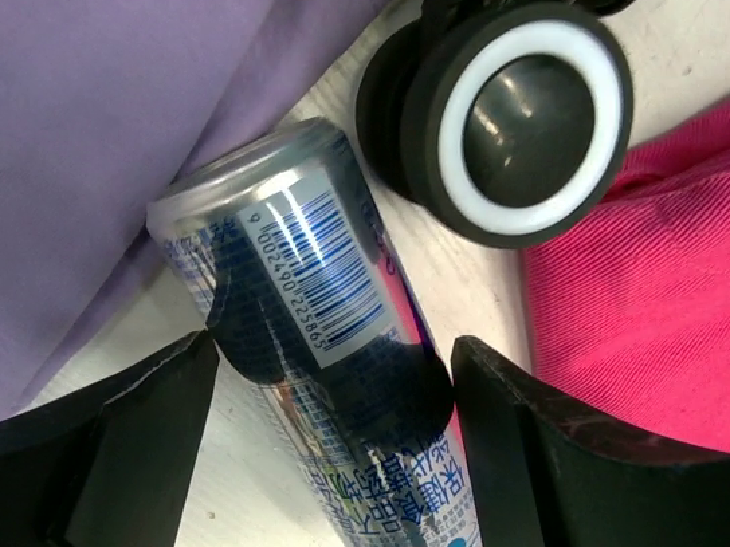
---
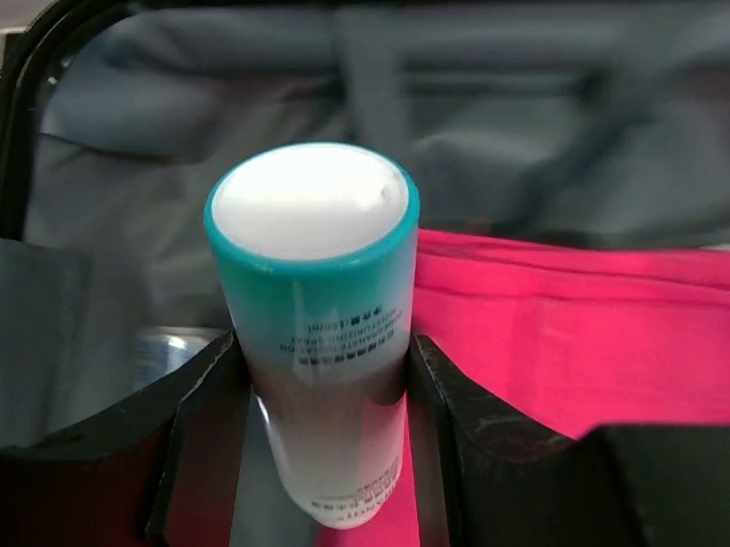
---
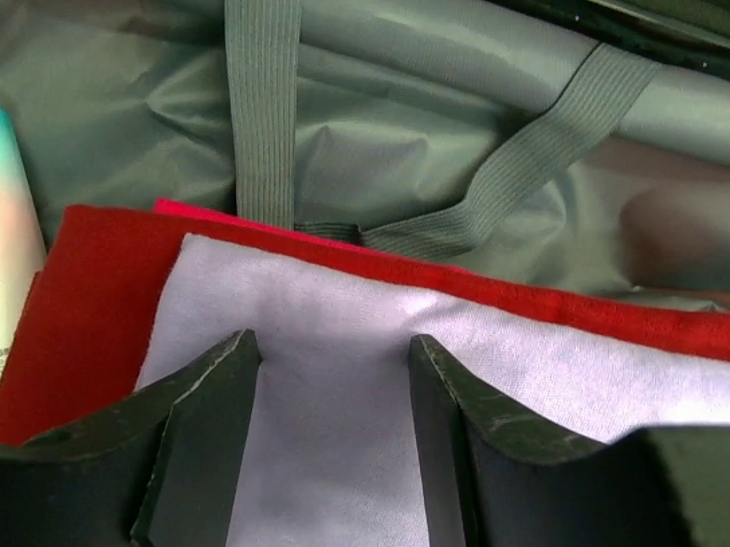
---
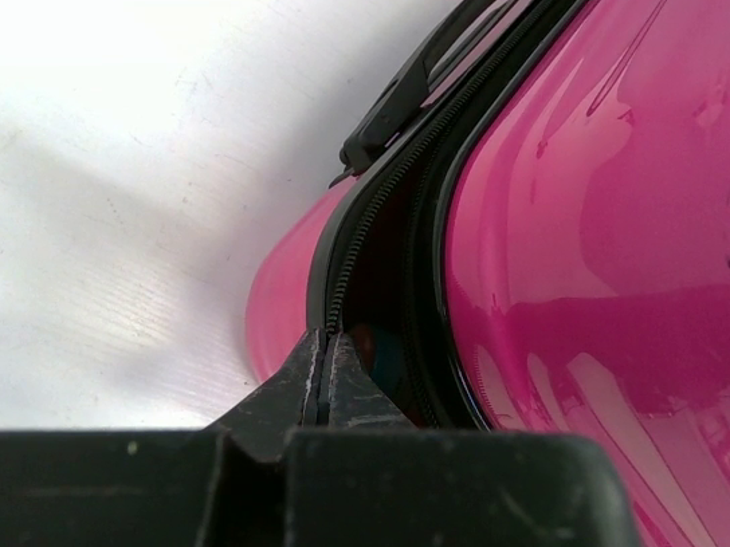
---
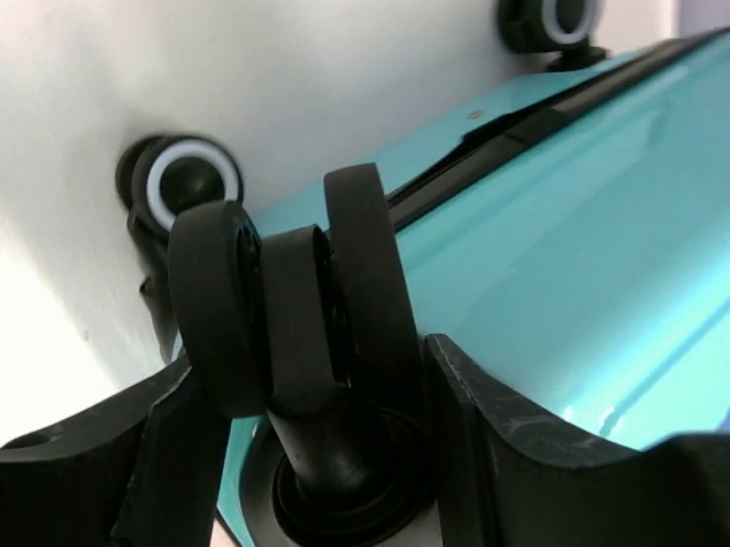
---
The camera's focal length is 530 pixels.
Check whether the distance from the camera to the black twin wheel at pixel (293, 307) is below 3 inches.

No

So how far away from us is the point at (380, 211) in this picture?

4.7 inches

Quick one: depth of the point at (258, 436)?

5.7 inches

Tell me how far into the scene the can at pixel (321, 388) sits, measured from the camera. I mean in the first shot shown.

4.7 inches

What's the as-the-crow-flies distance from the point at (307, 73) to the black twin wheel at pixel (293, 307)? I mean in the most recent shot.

10.0 inches

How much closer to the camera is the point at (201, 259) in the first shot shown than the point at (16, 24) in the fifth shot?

5.3 inches

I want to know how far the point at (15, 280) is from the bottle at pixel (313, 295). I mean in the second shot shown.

8.1 inches

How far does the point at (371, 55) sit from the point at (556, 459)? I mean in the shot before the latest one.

12.5 inches

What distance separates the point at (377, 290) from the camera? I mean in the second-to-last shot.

6.3 inches

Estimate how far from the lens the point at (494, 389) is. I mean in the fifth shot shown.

4.0 inches

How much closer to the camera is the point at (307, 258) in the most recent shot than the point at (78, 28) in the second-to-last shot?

4.6 inches

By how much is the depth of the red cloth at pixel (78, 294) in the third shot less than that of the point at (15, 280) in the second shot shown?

3.4 inches

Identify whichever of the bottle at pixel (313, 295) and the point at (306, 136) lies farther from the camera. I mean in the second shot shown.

The point at (306, 136)

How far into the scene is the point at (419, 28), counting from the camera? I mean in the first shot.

5.2 inches

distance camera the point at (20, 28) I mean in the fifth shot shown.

9.7 inches

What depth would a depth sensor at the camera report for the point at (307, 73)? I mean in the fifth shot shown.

13.0 inches

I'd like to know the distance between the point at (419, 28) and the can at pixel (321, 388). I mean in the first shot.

3.6 inches

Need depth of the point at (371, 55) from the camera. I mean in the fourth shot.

12.5 inches

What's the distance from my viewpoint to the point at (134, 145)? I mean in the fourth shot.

9.5 inches

